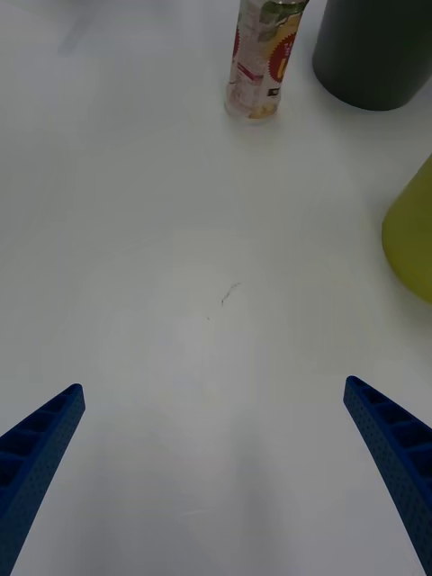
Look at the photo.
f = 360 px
- the surface at column 196, row 293 depth beyond the surface at column 243, row 487: 0.06 m
- the surface at column 100, row 76 depth beyond the surface at column 169, row 425: 0.14 m
- the surface at column 220, row 148 depth beyond the surface at column 240, row 421: 0.11 m
- the surface at column 354, row 312 camera depth: 0.36 m
- distance the surface at column 240, row 421 to the surface at column 220, row 148: 0.30 m
